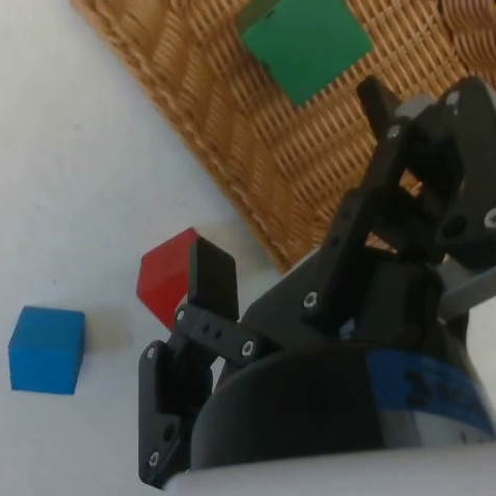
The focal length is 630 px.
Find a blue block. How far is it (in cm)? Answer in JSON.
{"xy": [45, 348], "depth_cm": 47.9}
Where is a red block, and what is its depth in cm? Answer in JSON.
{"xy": [164, 266], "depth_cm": 44.9}
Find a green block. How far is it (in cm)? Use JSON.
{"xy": [307, 40], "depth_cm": 31.3}
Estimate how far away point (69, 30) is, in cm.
38.6
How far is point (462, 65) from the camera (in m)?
0.380
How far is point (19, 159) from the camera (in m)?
0.438
